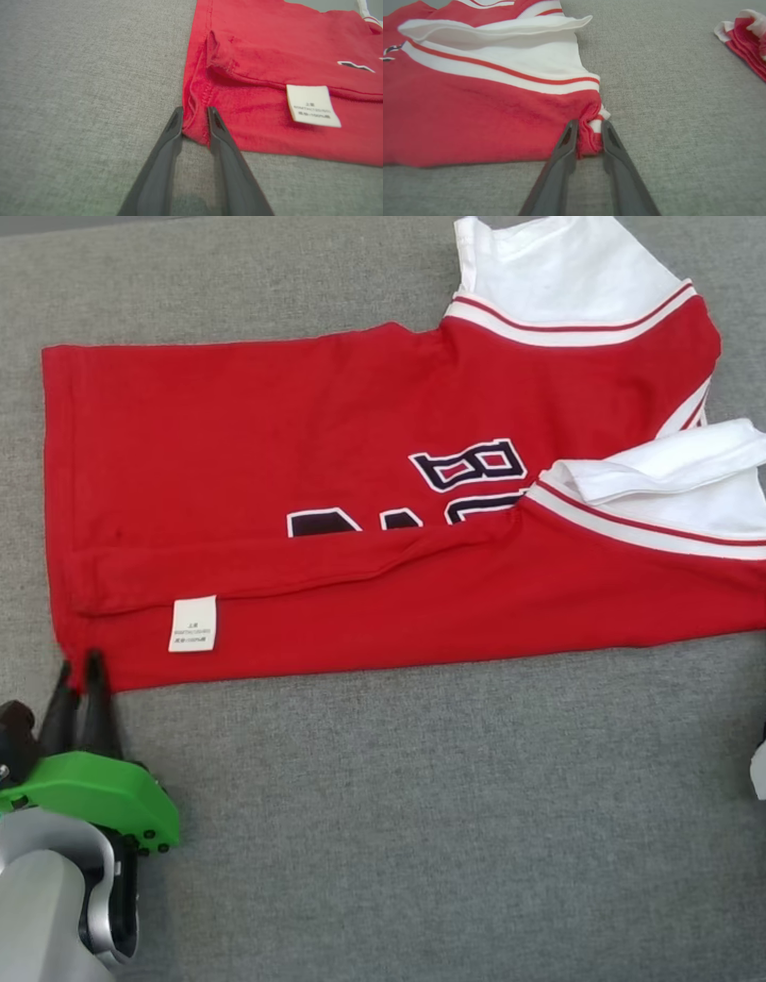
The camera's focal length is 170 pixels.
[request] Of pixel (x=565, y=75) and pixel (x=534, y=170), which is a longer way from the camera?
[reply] Pixel (x=565, y=75).
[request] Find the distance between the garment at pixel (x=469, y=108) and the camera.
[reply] Approx. 4.1 inches.
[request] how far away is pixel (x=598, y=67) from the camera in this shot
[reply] Approx. 5.2 inches.
